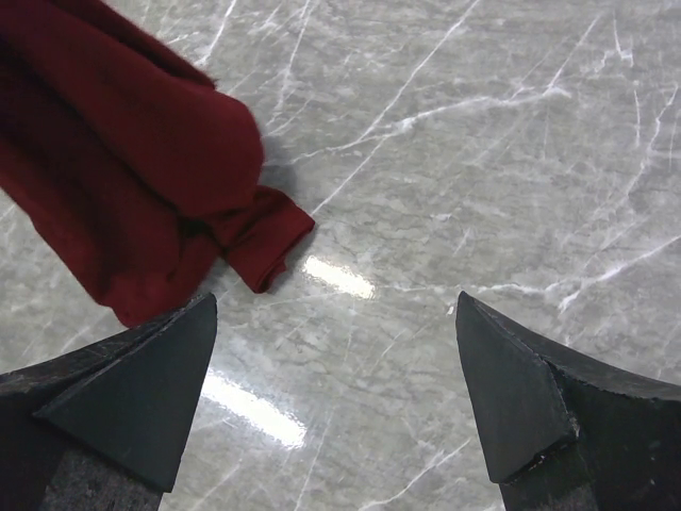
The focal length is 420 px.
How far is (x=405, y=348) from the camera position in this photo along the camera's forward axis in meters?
0.348

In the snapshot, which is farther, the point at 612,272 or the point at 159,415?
the point at 612,272

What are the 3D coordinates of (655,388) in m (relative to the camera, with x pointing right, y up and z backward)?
(0.051, -0.023, -0.069)

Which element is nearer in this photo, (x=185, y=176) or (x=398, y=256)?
(x=185, y=176)

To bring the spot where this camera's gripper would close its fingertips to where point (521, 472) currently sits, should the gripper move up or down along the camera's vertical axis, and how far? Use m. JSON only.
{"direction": "down", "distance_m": 0.030}

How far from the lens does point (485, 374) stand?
0.115 m

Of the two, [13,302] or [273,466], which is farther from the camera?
[13,302]

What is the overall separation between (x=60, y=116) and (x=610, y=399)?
14.38 inches

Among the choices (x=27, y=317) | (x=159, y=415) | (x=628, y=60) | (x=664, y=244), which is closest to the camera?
(x=159, y=415)

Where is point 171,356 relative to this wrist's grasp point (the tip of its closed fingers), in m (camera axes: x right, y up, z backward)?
(-0.042, -0.009, 0.037)

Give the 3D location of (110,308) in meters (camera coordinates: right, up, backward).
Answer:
(-0.224, -0.052, -0.389)

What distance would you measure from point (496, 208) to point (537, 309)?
93mm

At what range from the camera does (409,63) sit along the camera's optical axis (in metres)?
0.427

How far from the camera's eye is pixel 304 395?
0.355m

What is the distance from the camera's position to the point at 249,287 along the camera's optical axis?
0.384m

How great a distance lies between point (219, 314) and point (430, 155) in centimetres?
24.8

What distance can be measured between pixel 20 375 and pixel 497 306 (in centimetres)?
32.1

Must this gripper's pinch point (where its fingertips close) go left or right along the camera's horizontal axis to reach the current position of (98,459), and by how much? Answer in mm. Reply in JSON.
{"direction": "left", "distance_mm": 43}

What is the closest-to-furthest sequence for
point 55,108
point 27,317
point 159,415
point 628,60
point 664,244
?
point 159,415 → point 55,108 → point 664,244 → point 628,60 → point 27,317

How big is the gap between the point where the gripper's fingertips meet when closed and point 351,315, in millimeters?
220

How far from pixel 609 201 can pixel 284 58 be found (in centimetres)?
35.9

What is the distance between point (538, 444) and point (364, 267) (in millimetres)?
295

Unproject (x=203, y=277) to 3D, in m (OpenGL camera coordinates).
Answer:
(-0.140, -0.023, -0.402)

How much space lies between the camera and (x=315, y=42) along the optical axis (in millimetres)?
463

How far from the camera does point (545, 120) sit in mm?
378

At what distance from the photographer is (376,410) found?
0.339 meters

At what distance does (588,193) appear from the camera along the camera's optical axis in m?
0.351
